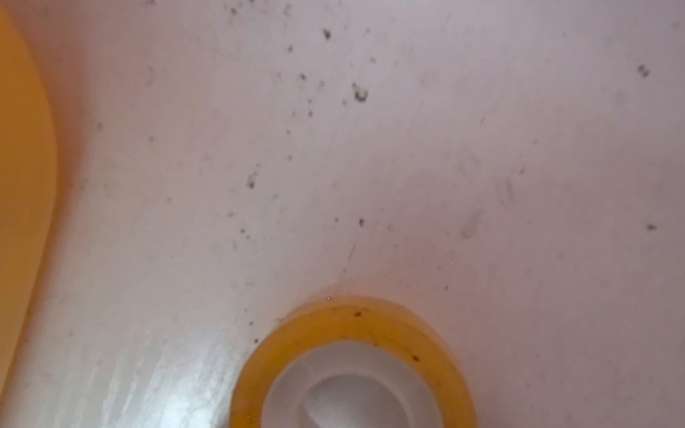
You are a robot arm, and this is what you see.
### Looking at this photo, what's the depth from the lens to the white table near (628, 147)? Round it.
About 3 inches

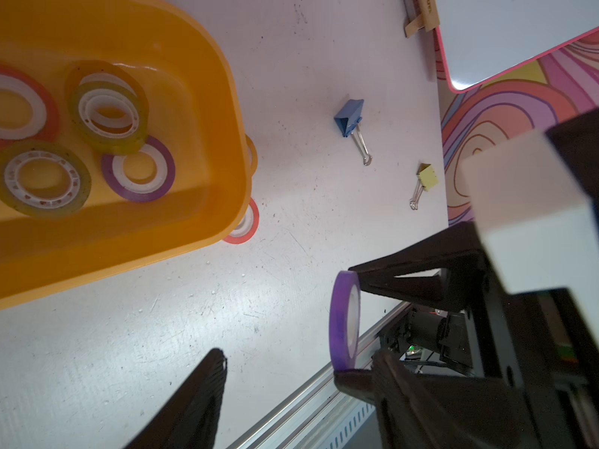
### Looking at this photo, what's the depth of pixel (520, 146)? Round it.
About 3 inches

